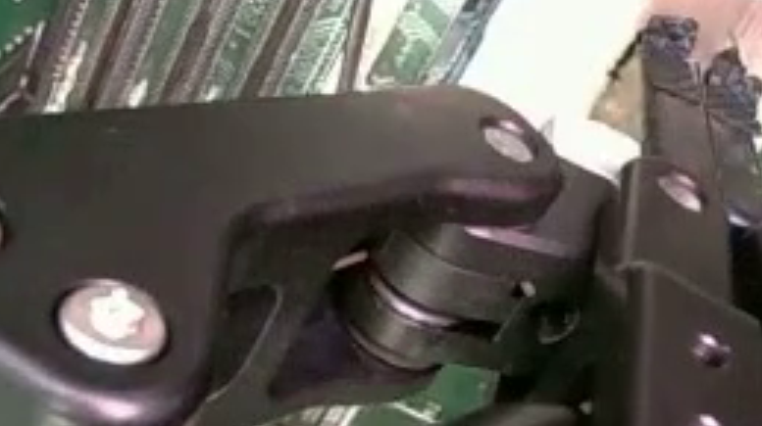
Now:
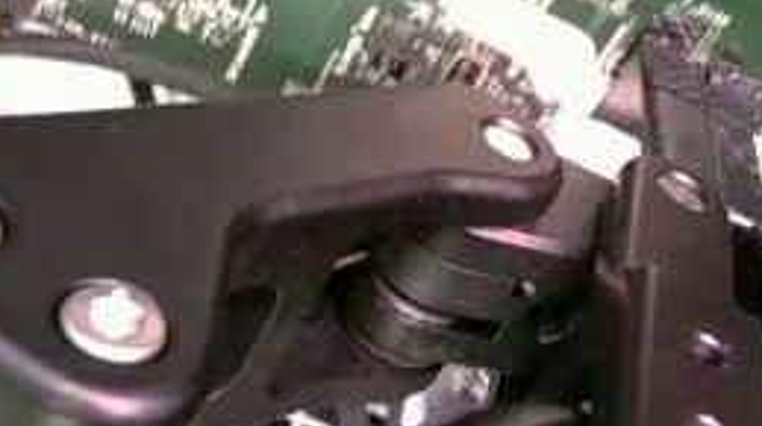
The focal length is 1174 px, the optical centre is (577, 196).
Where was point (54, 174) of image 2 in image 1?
on the gripper
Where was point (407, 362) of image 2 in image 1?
on the gripper
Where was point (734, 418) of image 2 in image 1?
on the gripper
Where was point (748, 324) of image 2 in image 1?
on the gripper
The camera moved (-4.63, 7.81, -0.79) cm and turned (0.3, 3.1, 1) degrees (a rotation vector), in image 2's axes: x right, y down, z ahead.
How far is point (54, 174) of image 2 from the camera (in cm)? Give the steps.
Match in image 1: it moves with the camera, so can't triangulate
Depth ≈ 7.9 cm
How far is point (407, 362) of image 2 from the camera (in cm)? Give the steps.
Match in image 1: it moves with the camera, so can't triangulate
Depth ≈ 11.1 cm
